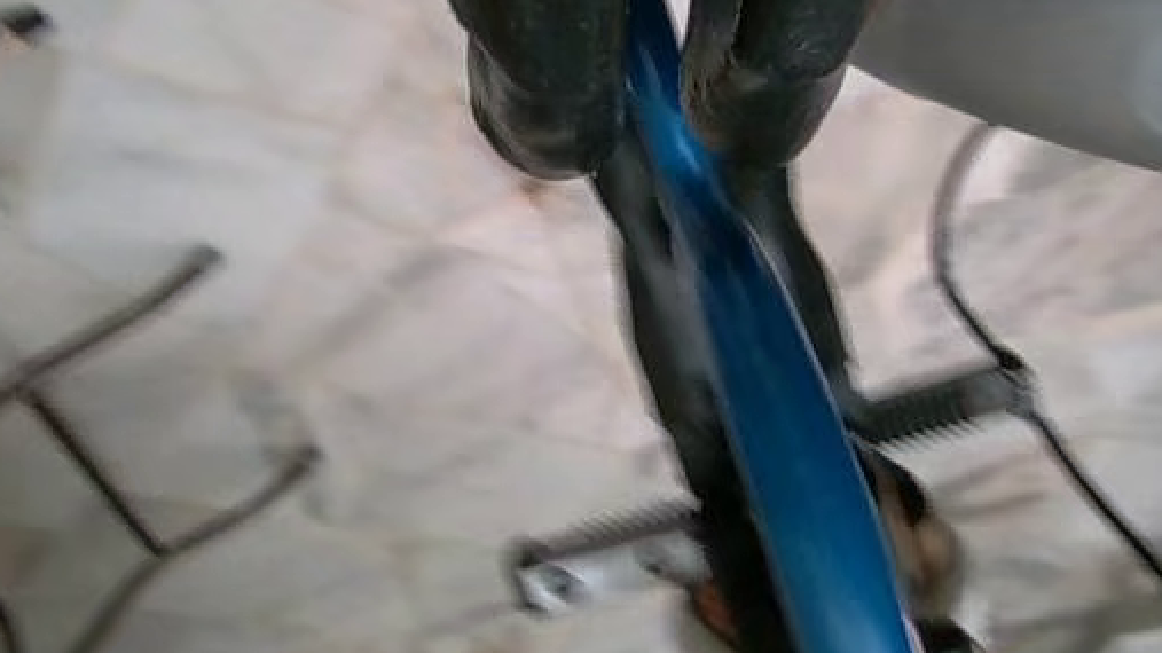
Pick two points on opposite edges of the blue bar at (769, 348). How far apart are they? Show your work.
Real size ≈ 1.1 cm
Edge pixels: (715, 366), (807, 337)
Size in pixels = √((807 − 715)² + (366 − 337)²) = 96 px
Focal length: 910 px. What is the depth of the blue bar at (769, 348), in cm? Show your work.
Depth = focal length × real size / size in pixels = 910 × 1.1 / 96 = 10.4 cm
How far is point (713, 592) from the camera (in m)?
0.20
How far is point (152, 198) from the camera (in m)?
1.01
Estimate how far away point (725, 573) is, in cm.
19.6
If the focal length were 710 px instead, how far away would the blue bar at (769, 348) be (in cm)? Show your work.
Depth = focal length × real size / size in pixels = 710 × 1.1 / 96 = 8.1 cm
